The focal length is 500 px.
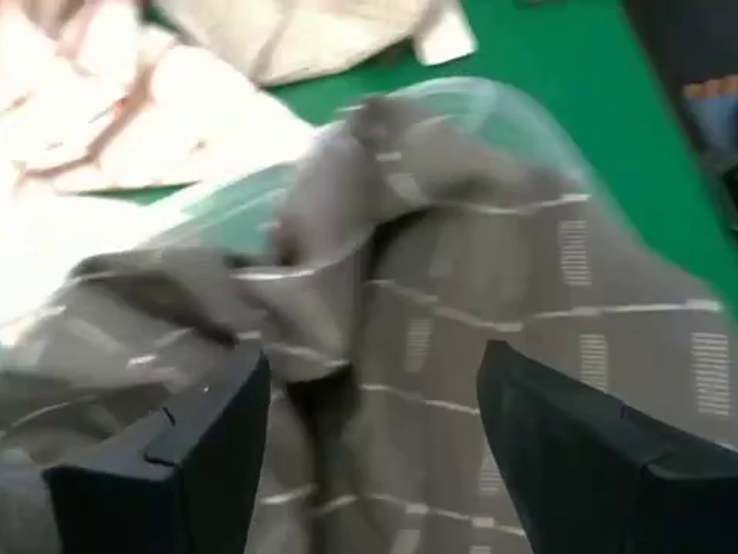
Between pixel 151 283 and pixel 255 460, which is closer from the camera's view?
pixel 255 460

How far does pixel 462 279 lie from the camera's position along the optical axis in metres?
0.21

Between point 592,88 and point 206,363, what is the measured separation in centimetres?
33.7

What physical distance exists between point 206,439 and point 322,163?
0.14 m

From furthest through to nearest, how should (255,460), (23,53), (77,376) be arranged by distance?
(23,53)
(77,376)
(255,460)

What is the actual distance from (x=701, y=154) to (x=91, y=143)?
0.40 metres

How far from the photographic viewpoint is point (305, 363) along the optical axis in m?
0.19

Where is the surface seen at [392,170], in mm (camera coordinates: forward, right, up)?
(199, 9, 42)

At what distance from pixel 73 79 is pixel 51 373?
22.4cm

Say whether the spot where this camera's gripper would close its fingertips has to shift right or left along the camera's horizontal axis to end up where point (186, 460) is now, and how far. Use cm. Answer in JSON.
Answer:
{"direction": "left", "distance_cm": 2.2}

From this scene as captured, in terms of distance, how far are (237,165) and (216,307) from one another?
167mm

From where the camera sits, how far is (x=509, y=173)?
0.668 feet

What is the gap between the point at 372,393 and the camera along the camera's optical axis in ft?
0.66

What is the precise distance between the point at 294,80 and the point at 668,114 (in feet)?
0.87

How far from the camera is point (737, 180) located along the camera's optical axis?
33.1 cm

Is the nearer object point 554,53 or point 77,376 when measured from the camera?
point 77,376

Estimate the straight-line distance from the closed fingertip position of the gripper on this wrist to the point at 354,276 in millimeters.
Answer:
91

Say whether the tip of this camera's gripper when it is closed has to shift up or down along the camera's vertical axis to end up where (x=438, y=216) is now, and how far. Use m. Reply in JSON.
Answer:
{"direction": "up", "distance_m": 0.046}

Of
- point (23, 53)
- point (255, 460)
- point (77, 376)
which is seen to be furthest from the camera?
point (23, 53)

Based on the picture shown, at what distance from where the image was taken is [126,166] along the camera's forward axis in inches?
12.25

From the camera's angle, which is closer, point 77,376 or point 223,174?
point 77,376

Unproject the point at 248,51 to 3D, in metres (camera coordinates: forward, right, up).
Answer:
(0.343, -0.085, 0.158)

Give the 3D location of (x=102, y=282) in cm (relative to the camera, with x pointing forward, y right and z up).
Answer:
(17.7, -10.0, -0.2)

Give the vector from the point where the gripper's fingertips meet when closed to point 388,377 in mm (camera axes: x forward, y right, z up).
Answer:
(92, 7, -20)

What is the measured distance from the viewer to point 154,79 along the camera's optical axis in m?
0.33

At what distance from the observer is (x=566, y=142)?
14.06 inches

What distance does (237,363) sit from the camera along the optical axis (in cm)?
9.0
